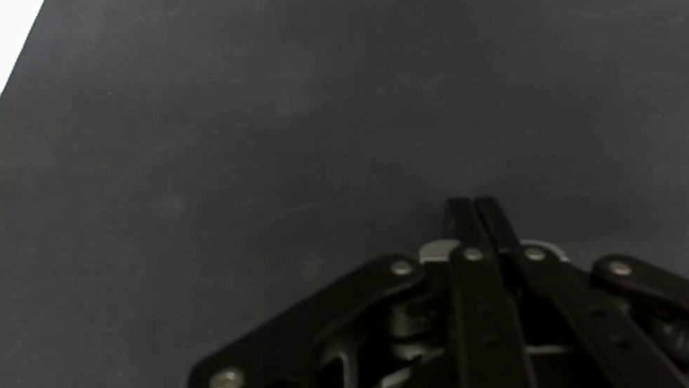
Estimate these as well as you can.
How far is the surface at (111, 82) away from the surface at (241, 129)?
7.5 cm.
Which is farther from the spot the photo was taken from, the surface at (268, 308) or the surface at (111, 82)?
The surface at (111, 82).
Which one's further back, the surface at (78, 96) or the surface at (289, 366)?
The surface at (78, 96).
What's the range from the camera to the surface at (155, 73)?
23.9 cm.
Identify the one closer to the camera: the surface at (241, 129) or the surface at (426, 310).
The surface at (426, 310).
